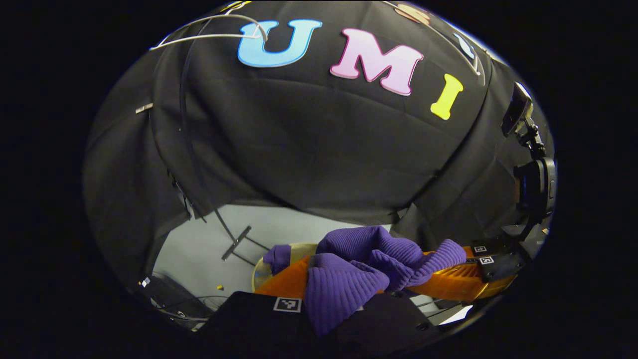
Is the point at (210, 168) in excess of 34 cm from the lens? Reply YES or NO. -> YES
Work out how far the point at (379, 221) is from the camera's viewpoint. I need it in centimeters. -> Close to 123.8 cm.
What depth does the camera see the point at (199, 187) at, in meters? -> Somewhere near 0.872 m.
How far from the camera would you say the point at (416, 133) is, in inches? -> About 25.3 in.
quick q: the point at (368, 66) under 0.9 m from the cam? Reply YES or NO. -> YES
